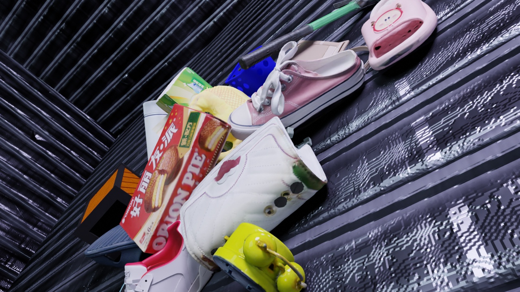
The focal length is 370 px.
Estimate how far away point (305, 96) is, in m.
0.542
